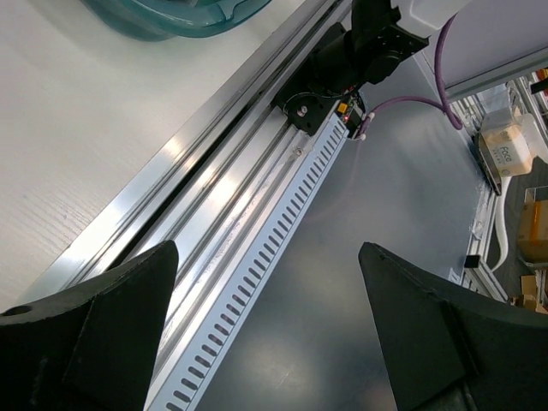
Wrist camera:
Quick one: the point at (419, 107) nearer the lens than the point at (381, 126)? No.
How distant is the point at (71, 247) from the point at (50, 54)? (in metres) 0.159
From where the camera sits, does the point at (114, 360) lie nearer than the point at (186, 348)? Yes.
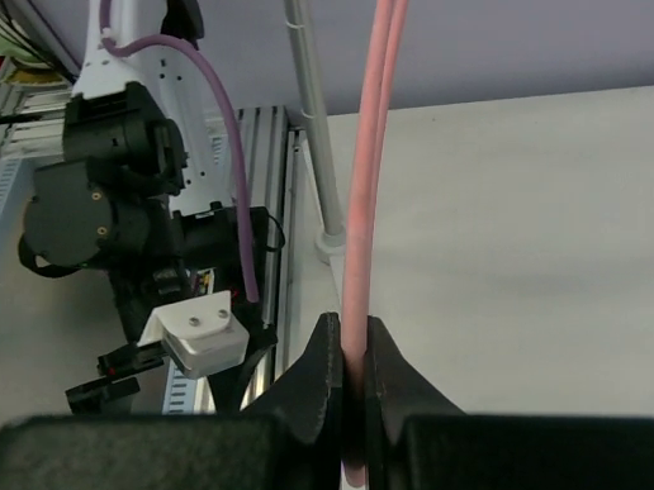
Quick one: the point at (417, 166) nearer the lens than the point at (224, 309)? No.
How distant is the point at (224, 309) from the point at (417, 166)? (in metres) 0.502
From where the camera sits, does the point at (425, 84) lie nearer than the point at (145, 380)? No.
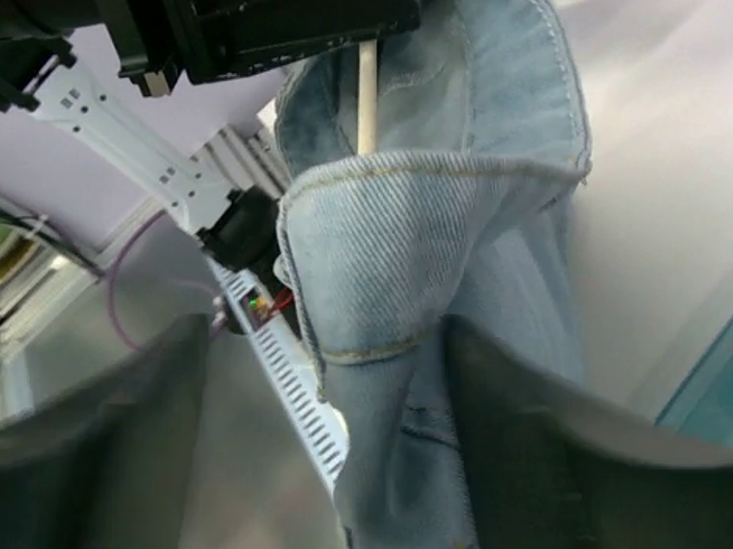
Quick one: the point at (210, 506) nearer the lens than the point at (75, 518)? No.
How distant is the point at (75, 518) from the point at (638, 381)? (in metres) 0.494
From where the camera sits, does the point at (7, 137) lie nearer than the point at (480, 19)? No.
